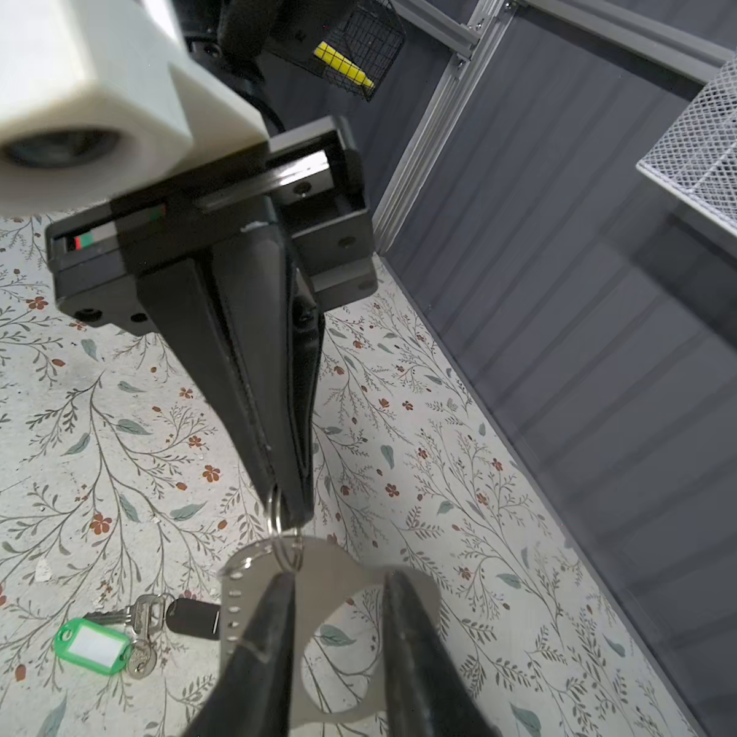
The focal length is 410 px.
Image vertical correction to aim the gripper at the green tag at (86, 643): down
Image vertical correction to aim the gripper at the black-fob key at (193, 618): down
